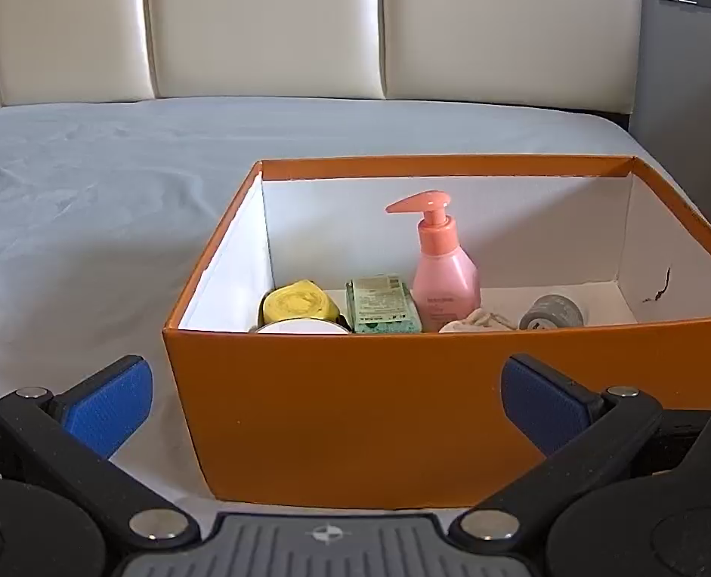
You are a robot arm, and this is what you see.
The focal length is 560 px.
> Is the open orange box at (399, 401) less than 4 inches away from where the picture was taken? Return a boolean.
false
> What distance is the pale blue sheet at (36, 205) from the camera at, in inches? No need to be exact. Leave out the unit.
25
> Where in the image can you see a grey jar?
(551, 312)
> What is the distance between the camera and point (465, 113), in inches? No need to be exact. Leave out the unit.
36
